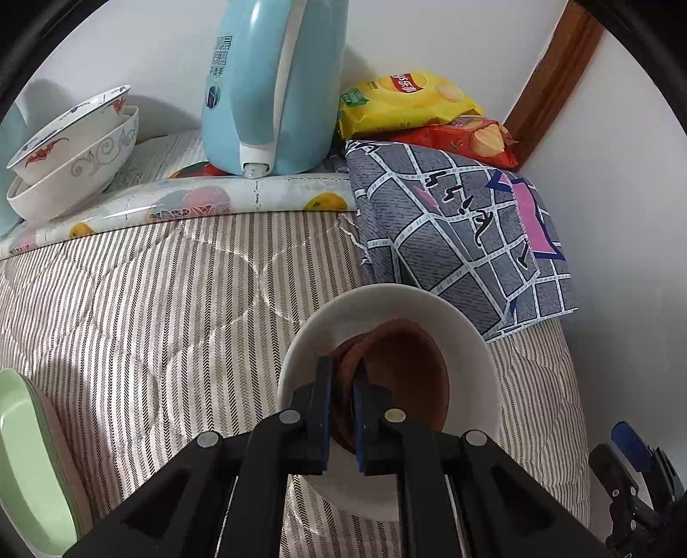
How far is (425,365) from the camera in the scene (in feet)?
0.43

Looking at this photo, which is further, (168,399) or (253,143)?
(253,143)

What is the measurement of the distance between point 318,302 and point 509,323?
0.626ft

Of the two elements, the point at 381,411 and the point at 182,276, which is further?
the point at 182,276

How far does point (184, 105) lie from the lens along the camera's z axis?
9.58 inches

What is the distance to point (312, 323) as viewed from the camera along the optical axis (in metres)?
0.12

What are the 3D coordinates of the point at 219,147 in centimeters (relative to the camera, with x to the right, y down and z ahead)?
(-11.5, -14.4, 20.3)

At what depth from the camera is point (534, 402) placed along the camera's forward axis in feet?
0.64

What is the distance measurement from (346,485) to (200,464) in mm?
71

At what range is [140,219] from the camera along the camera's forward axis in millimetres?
177

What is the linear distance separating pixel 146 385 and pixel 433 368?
0.18 metres

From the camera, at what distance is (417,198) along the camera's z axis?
17.2cm

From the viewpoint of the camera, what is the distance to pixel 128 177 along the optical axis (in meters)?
0.21

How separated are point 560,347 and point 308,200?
33.7 centimetres

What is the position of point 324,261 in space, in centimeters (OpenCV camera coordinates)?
(-1.2, -3.0, 21.2)

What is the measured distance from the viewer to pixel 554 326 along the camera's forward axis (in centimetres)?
25.3

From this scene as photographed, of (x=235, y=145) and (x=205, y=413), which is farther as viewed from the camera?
(x=235, y=145)

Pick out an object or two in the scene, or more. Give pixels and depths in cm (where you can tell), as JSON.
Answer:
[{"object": "white bowl", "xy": [468, 344], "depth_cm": 14.4}, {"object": "green dish", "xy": [26, 464]}, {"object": "brown saucer", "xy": [408, 378], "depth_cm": 13.2}, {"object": "folded grey checked cloth", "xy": [464, 232], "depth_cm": 20.6}, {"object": "striped bed", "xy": [172, 301], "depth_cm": 16.7}, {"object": "blue kettle", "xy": [275, 86]}]
